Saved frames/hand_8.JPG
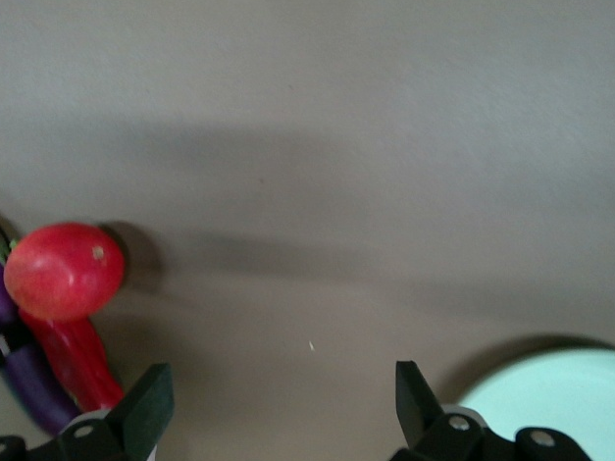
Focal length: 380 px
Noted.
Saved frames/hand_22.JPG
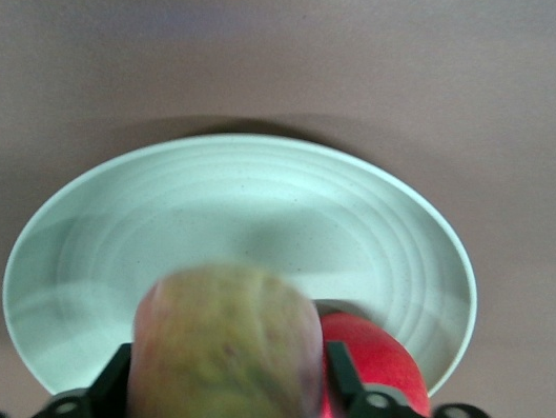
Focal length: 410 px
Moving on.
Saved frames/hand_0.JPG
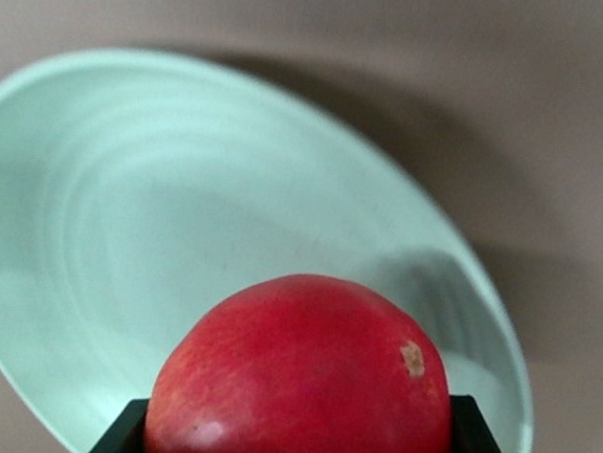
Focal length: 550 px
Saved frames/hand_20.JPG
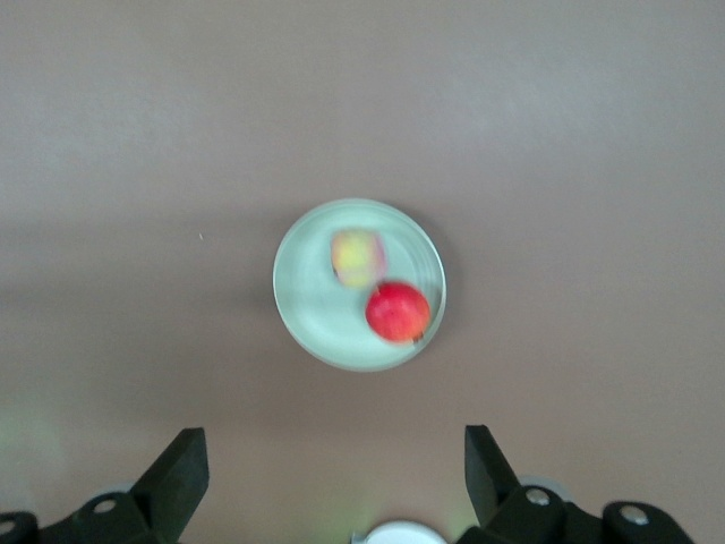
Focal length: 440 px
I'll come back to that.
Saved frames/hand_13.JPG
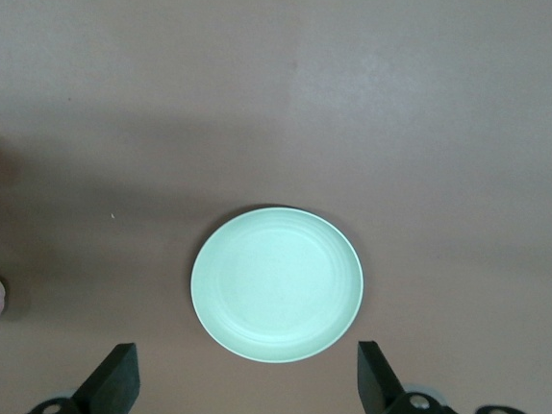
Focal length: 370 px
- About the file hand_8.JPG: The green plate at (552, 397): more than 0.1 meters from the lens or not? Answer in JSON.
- {"value": true}
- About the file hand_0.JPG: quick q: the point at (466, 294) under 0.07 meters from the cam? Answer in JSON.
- {"value": false}
